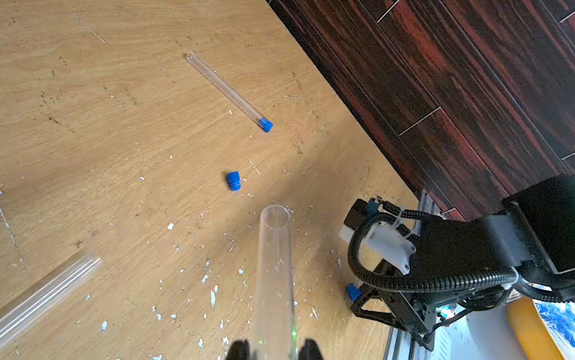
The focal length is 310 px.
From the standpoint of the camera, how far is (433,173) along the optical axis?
0.778 meters

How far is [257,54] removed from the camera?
595 millimetres

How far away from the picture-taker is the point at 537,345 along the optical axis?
70.8 cm

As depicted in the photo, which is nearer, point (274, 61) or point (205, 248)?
point (205, 248)

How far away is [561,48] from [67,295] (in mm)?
822

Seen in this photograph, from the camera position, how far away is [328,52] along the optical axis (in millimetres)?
767

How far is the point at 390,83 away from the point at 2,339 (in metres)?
0.756

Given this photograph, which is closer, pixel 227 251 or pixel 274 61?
pixel 227 251

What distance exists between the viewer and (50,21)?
333mm

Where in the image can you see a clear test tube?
(275, 275)

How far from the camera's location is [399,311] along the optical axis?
0.359 m

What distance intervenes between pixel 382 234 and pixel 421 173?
19.75 inches

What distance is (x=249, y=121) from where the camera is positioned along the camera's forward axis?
0.488 m

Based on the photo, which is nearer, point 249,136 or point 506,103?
point 249,136

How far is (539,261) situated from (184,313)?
1.024ft

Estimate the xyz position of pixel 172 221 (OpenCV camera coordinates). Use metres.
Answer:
(-0.123, 0.041, 0.323)

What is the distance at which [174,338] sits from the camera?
27.3cm

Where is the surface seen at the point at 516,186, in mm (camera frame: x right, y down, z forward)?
(500, 13, 718)
